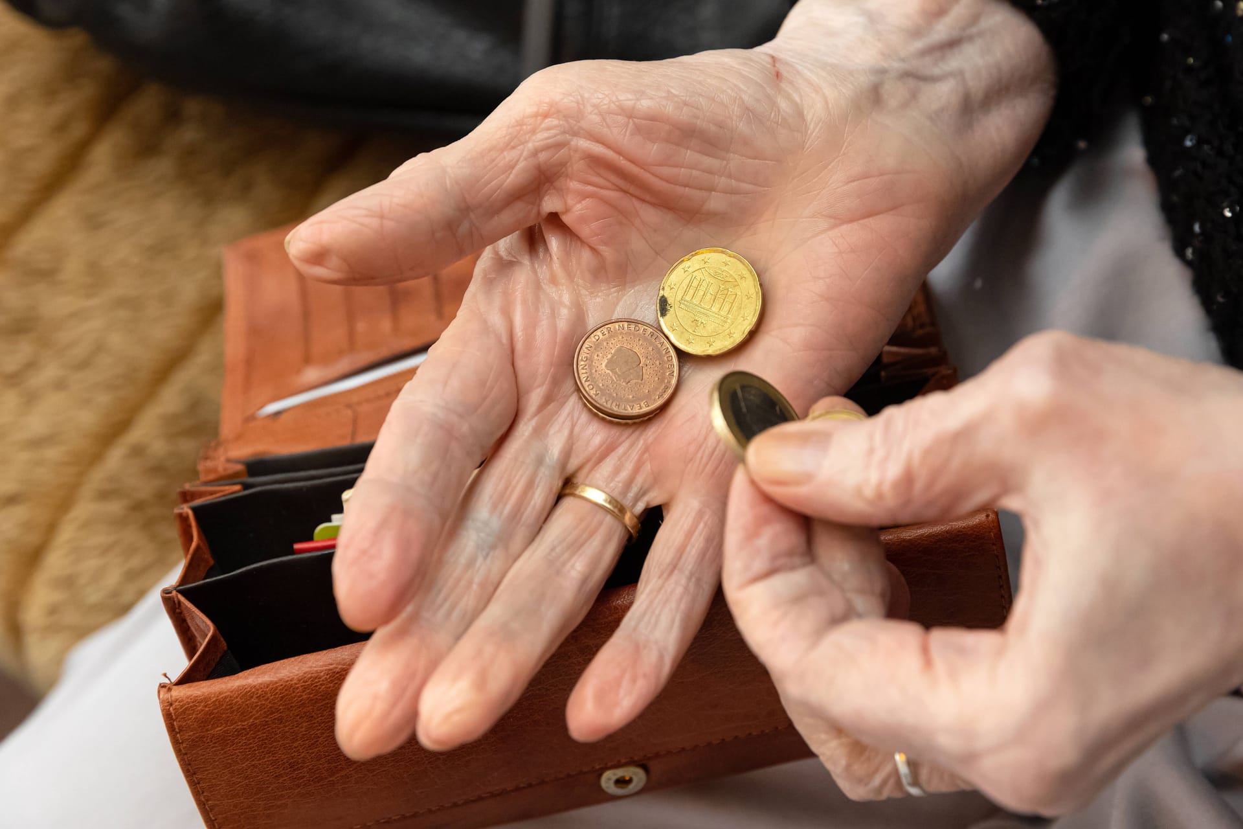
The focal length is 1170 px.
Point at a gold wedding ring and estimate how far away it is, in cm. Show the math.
Pixel: (603, 504)
Opposite edges: (566, 481), (638, 524)
Size in the image = √((638 − 566)² + (524 − 481)²) = 84 px
Physical size ≈ 1.6 cm
Distance from the camera = focal length × physical size ÷ size in the image = 1170 × 1.6 ÷ 84 = 22.3 cm
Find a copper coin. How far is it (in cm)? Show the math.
Pixel: (625, 369)
Opposite edges: (579, 342), (670, 397)
Size in the image = √((670 − 579)² + (397 − 342)²) = 106 px
Physical size ≈ 2.1 cm
Distance from the camera = focal length × physical size ÷ size in the image = 1170 × 2.1 ÷ 106 = 23.2 cm
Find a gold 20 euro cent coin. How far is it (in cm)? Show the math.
Pixel: (709, 302)
Opposite edges: (678, 347), (741, 258)
Size in the image = √((741 − 678)² + (347 − 258)²) = 109 px
Physical size ≈ 2.3 cm
Distance from the camera = focal length × physical size ÷ size in the image = 1170 × 2.3 ÷ 109 = 24.7 cm
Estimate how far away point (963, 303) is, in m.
0.30
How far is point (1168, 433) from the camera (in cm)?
16.7
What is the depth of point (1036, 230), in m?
0.28
